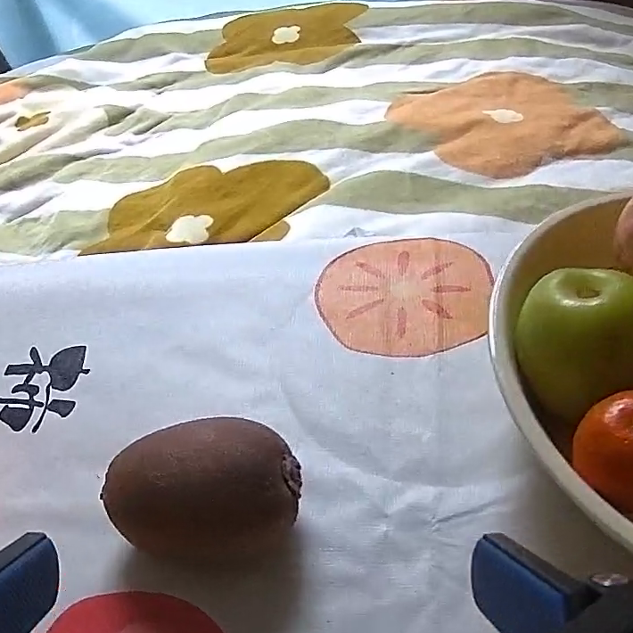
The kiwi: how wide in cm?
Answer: 4.6
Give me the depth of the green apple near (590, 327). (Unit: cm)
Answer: 19.2
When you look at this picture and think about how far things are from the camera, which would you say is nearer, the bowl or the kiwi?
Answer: kiwi
